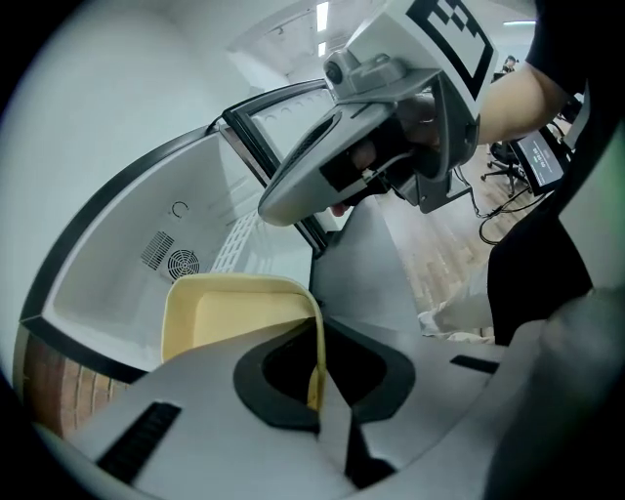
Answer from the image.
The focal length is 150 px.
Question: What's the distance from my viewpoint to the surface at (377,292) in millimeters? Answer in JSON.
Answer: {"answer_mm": 365}

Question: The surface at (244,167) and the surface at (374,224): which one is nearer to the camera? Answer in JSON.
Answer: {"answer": "surface at (244,167)"}

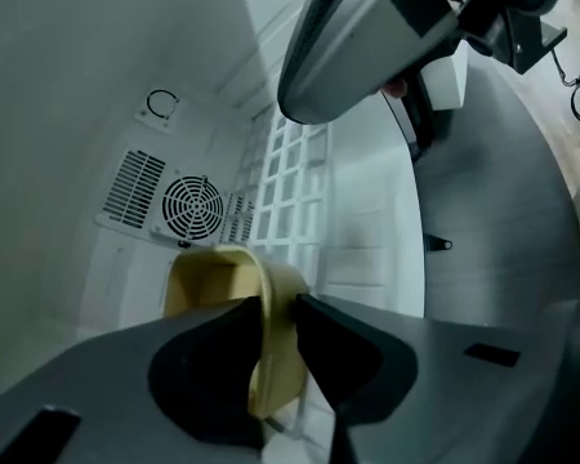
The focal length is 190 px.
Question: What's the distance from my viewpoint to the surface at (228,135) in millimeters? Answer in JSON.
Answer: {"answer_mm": 267}

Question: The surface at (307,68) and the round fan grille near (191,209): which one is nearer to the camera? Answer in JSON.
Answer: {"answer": "surface at (307,68)"}

